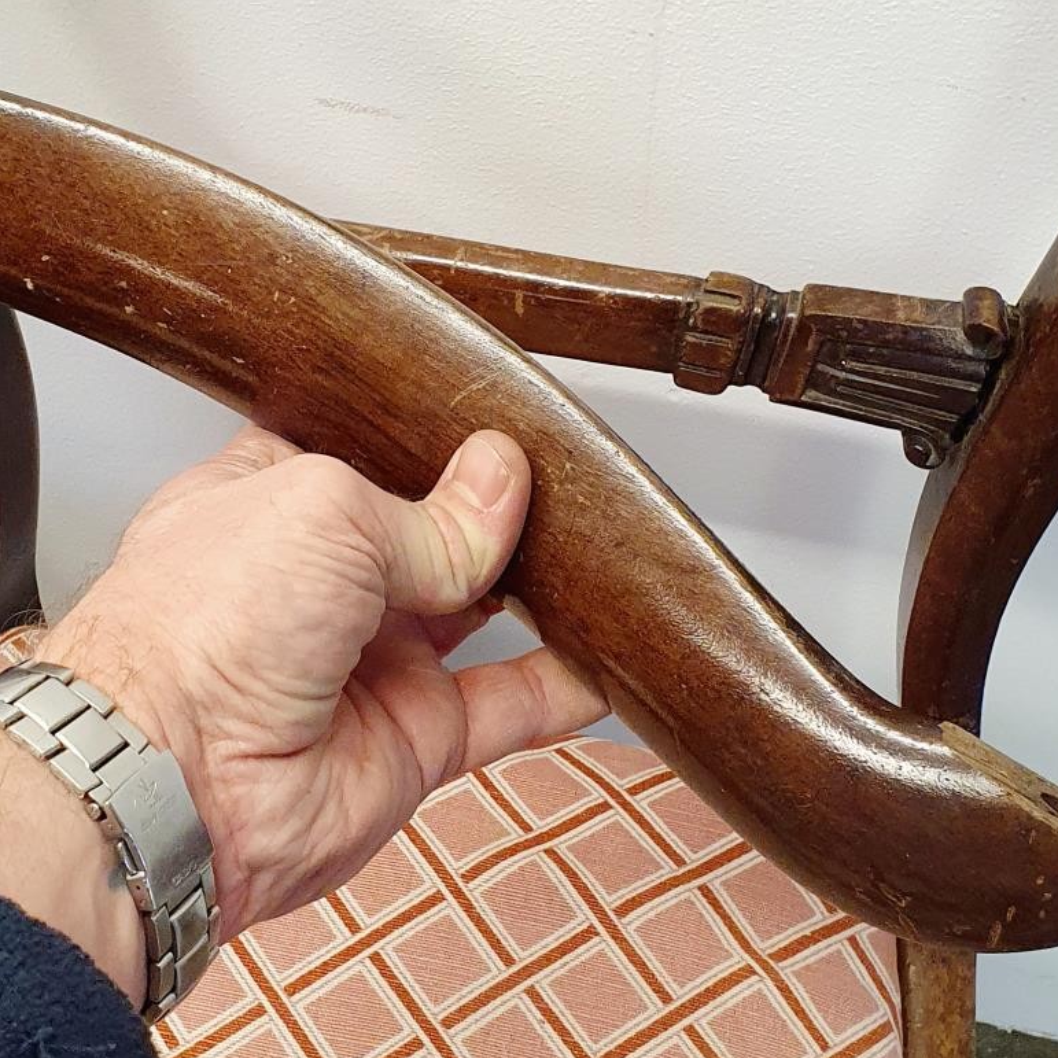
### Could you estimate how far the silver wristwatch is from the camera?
44.3 cm, roughly.

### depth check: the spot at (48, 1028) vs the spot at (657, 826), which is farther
The more distant is the spot at (657, 826).

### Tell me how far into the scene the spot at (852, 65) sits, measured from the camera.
About 52.6 cm.

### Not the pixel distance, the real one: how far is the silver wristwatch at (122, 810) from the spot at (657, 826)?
approx 18.4 cm

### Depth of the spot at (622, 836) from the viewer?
Looks like 57.9 cm.

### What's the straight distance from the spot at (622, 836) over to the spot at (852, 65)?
Just about 20.1 cm.

